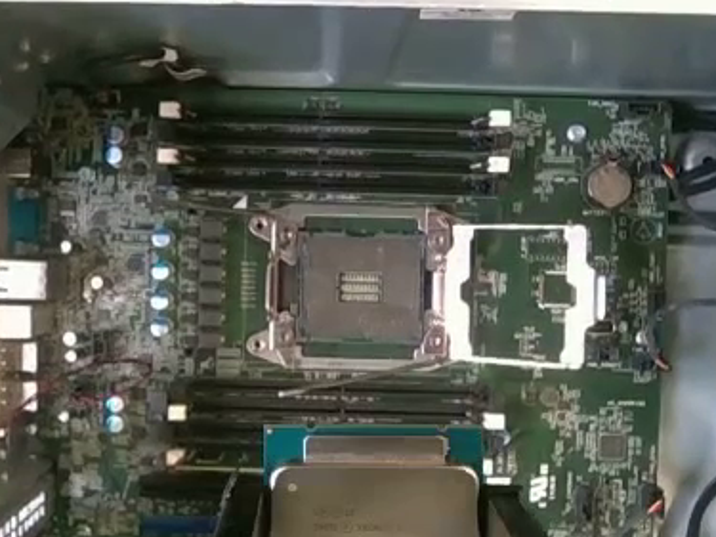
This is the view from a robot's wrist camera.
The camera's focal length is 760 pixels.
<question>What distance separates the spot at pixel (401, 29) from the camera?</question>
<answer>About 26.4 cm.</answer>
<question>Depth estimate for the spot at pixel (674, 4), please.</question>
<answer>About 20.7 cm.</answer>
<question>How far does the spot at pixel (663, 253) sit from the spot at pixel (657, 132)?</question>
<answer>About 5.6 cm.</answer>
<question>The spot at pixel (243, 203) — depth?</question>
<answer>About 35.1 cm.</answer>
